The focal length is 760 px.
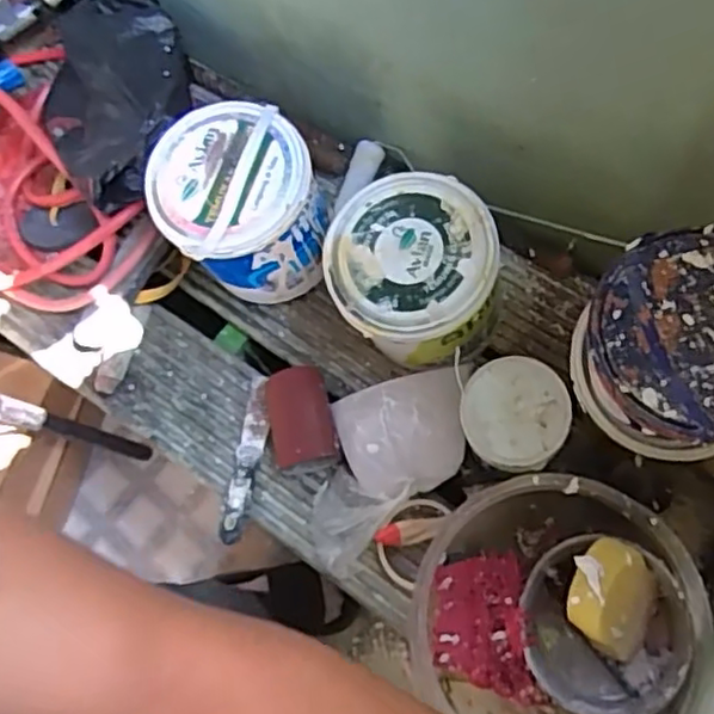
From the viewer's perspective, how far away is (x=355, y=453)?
0.839 meters

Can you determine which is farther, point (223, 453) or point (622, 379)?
point (223, 453)

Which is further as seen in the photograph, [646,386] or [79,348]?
[79,348]

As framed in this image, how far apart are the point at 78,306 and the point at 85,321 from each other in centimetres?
2.4

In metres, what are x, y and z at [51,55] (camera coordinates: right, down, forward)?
(-0.457, -0.454, 1.132)

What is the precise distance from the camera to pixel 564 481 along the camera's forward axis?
2.242 feet

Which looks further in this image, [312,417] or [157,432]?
[157,432]

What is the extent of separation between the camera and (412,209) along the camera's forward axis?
77.4 centimetres

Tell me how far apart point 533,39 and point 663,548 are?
45.0cm

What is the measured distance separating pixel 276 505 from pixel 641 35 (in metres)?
0.632

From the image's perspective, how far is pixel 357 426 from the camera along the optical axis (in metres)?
0.837

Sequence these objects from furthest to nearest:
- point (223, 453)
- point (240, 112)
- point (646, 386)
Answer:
1. point (223, 453)
2. point (240, 112)
3. point (646, 386)

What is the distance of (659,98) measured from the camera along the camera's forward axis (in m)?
0.591

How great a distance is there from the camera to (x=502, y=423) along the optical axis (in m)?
0.744

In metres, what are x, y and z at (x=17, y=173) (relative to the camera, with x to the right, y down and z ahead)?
(-0.463, -0.253, 1.055)

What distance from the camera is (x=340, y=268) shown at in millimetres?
775

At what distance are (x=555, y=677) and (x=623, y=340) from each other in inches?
15.17

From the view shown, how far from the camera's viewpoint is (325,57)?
2.822ft

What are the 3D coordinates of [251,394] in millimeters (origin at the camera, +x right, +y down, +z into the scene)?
(-128, 43, 957)

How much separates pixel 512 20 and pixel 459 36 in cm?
7.7

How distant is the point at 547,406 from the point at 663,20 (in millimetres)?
366

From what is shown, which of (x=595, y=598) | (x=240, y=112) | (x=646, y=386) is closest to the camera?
(x=646, y=386)

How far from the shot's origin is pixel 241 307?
0.986 m
